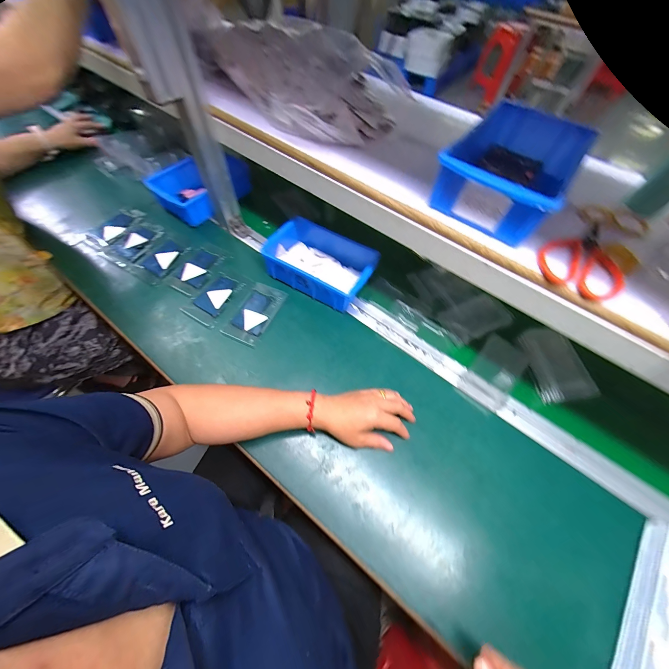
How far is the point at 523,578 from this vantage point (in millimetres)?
368

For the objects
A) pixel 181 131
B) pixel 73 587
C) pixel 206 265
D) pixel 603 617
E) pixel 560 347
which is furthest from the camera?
pixel 181 131

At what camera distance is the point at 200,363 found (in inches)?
19.07

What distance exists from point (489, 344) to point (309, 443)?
365 millimetres

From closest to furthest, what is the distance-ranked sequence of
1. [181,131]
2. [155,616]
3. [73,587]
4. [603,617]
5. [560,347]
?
[73,587]
[155,616]
[603,617]
[560,347]
[181,131]

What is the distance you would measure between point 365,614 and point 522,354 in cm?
48.7

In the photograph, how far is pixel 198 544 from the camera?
221mm

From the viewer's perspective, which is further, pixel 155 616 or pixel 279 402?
pixel 279 402

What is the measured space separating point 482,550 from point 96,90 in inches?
55.83

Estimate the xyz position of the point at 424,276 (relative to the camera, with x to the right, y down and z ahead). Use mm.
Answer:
(189, -121, 588)

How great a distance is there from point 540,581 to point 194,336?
0.628 m

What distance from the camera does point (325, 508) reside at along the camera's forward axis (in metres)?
0.392

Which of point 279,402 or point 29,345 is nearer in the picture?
point 279,402

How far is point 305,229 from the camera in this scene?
2.008ft

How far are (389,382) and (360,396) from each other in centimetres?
8.8

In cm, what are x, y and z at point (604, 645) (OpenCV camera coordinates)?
(32.4, 37.4, 33.8)

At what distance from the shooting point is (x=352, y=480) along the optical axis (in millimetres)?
408

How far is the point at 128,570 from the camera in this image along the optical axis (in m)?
0.164

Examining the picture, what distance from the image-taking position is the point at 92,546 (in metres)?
0.160

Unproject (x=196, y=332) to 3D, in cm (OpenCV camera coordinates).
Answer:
(-25.3, -0.3, 51.3)

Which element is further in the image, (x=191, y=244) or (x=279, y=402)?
(x=191, y=244)

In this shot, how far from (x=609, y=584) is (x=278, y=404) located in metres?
0.492

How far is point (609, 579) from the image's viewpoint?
36.6 centimetres
